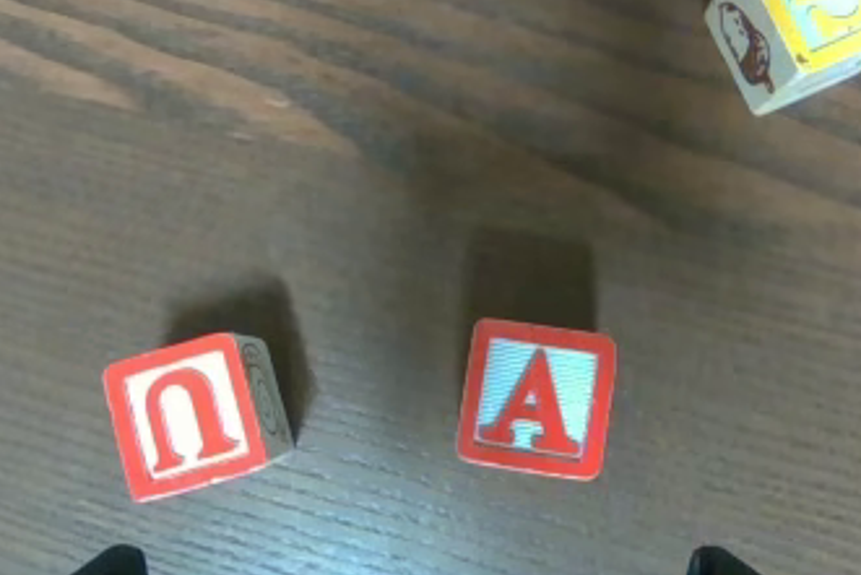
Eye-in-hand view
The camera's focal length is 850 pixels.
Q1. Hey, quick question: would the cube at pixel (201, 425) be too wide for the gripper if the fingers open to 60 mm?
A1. No

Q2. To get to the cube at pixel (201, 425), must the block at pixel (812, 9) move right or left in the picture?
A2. left

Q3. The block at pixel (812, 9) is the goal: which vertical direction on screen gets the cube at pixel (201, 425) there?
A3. up

